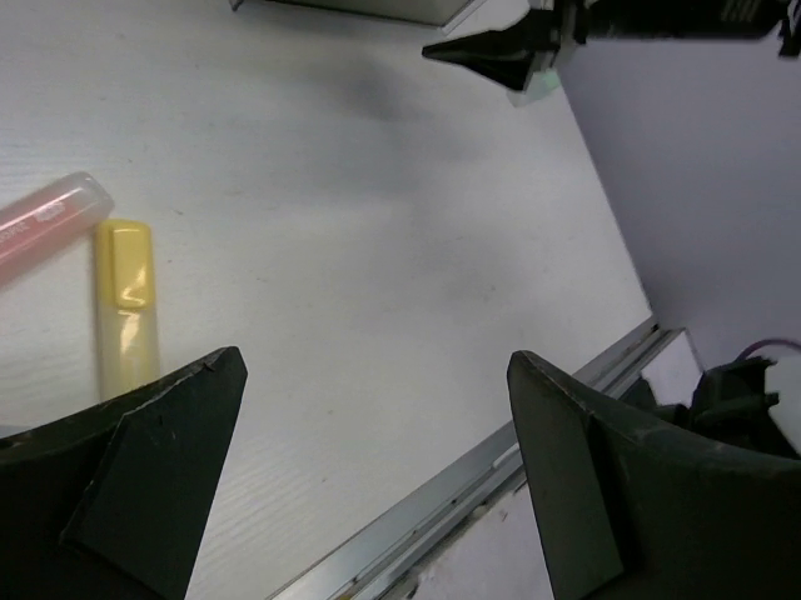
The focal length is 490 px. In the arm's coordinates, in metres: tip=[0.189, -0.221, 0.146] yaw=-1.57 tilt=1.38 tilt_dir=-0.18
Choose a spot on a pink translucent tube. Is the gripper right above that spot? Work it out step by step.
Pink translucent tube: at (50, 220)
Going straight down, the gripper lands at: (198, 420)
Gap right in the picture ~ -0.083 m
Gap up in the picture ~ 0.072 m
Picture right, in the arm's axes = (cos(yaw), sin(yaw)) = (cos(-1.57), sin(-1.57)) = (0.001, -1.000)
Picture up, in the arm's axes = (-sin(yaw), cos(yaw)) = (1.000, 0.001)
Move = gap right * picture right + gap up * picture up = -0.083 * (0.001, -1.000) + 0.072 * (1.000, 0.001) = (0.072, 0.083) m
Target = tip + move = (0.189, -0.221) + (0.072, 0.083) = (0.261, -0.138) m
Length of the move = sqrt(0.072**2 + 0.083**2) = 0.110 m
Lined up (within 0.02 m)? 0.110 >= 0.02, so no
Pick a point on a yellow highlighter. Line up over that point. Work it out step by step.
Yellow highlighter: at (127, 294)
Going straight down, the gripper lands at: (198, 420)
Gap right in the picture ~ -0.048 m
Gap up in the picture ~ 0.048 m
Picture right, in the arm's axes = (cos(yaw), sin(yaw)) = (cos(-1.57), sin(-1.57)) = (0.001, -1.000)
Picture up, in the arm's axes = (-sin(yaw), cos(yaw)) = (1.000, 0.001)
Move = gap right * picture right + gap up * picture up = -0.048 * (0.001, -1.000) + 0.048 * (1.000, 0.001) = (0.048, 0.048) m
Target = tip + move = (0.189, -0.221) + (0.048, 0.048) = (0.237, -0.173) m
Length of the move = sqrt(0.048**2 + 0.048**2) = 0.068 m
Lined up already (within 0.02 m)? 0.068 >= 0.02, so no
